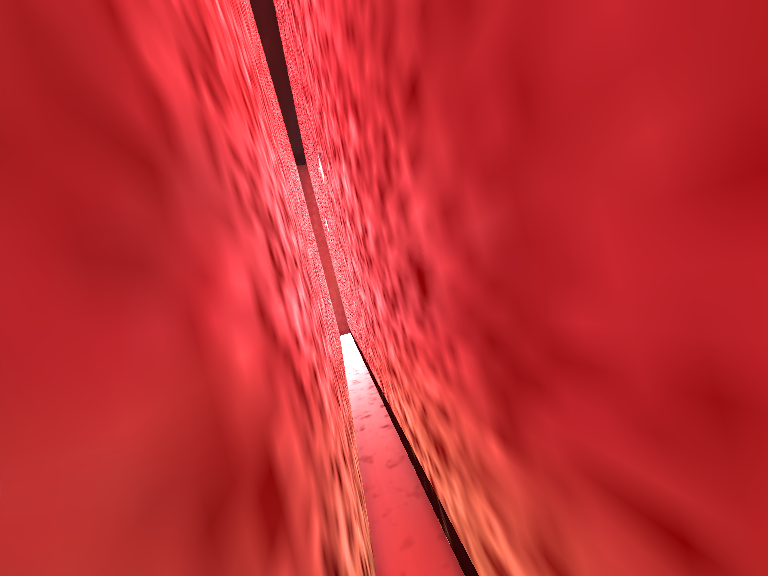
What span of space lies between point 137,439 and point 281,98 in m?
2.70

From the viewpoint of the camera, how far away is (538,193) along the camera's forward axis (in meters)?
0.10

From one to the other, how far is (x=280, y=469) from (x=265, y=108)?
0.71 m

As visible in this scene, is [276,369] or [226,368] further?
[276,369]

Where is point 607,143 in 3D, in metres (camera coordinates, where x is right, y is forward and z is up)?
(0.059, 0.074, 0.038)

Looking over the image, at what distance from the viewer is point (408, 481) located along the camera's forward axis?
60.6cm

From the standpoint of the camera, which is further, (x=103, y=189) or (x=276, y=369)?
(x=276, y=369)

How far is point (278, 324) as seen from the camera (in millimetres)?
196

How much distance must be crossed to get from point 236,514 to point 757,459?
127 mm

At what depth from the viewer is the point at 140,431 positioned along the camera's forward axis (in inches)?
2.11

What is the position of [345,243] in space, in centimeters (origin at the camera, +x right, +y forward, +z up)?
(-12.5, 91.4, 14.4)

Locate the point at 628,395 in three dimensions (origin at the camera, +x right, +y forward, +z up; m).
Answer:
(0.075, 0.086, -0.033)

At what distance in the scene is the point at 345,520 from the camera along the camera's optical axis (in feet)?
0.88

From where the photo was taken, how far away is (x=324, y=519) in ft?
0.60

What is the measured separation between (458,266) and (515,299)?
0.172ft

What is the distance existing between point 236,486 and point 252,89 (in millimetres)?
534

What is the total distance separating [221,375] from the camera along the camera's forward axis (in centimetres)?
9.2

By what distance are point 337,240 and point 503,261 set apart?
1.20 meters

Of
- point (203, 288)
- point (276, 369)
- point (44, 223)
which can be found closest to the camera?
point (44, 223)

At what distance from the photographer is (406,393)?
0.48 metres

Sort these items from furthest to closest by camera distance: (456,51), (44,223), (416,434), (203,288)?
(416,434) → (456,51) → (203,288) → (44,223)

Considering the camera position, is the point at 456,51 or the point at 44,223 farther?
the point at 456,51

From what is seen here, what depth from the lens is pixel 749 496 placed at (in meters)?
0.06
